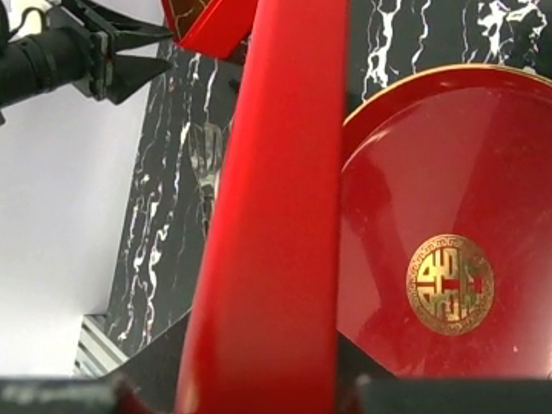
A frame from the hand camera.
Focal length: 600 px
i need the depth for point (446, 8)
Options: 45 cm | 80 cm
45 cm
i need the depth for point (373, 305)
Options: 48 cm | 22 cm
48 cm
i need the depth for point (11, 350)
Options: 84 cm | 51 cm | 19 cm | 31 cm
84 cm
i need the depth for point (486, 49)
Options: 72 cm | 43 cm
43 cm
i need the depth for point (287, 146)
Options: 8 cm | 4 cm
8 cm
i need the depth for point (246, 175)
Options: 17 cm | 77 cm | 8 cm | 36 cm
8 cm
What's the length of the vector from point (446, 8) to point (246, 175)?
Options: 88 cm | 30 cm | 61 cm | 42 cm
42 cm
